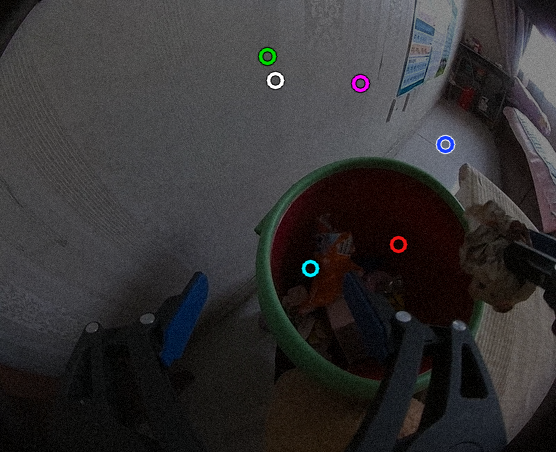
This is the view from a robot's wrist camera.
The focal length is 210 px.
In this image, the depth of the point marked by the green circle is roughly 17.8 cm.
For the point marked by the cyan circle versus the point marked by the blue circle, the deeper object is the point marked by the blue circle.
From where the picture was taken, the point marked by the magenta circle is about 32.8 cm away.
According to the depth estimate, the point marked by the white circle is 20.9 cm from the camera.
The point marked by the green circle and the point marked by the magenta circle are 24.4 cm apart.
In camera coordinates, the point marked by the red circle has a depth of 28.2 cm.
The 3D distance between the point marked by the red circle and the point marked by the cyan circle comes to 14.9 cm.
